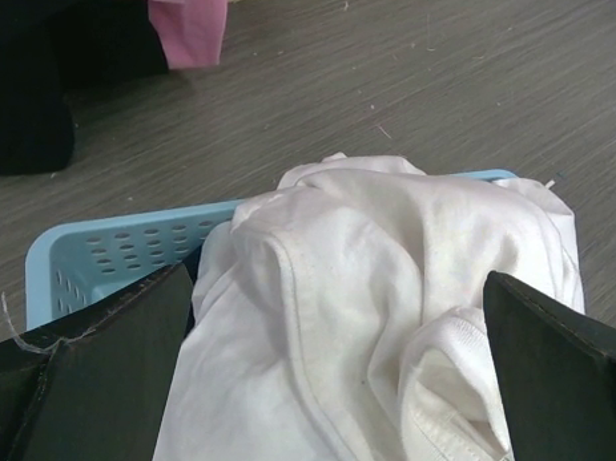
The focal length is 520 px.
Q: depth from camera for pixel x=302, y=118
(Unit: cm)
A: 42.5cm
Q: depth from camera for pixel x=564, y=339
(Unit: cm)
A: 9.4cm
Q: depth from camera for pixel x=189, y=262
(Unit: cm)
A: 33.1cm
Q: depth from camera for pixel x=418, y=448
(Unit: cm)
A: 19.2cm
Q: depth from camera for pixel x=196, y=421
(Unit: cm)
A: 22.2cm
